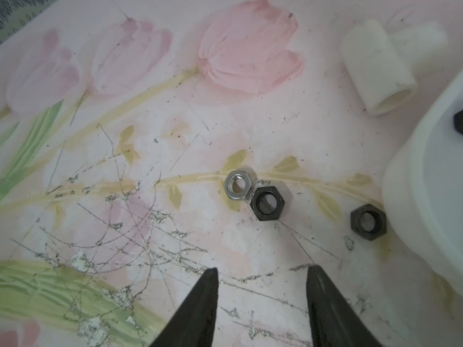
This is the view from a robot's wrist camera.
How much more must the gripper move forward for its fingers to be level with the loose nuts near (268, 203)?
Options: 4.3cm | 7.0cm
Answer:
7.0cm
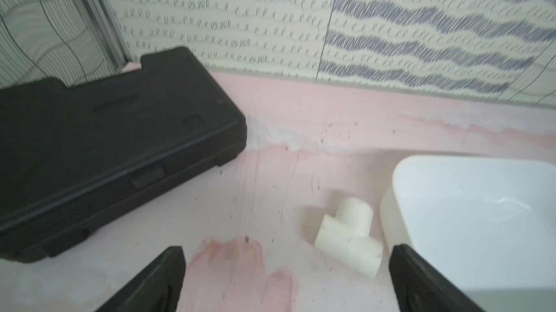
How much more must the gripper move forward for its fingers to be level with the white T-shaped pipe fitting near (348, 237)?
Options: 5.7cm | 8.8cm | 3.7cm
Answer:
8.8cm
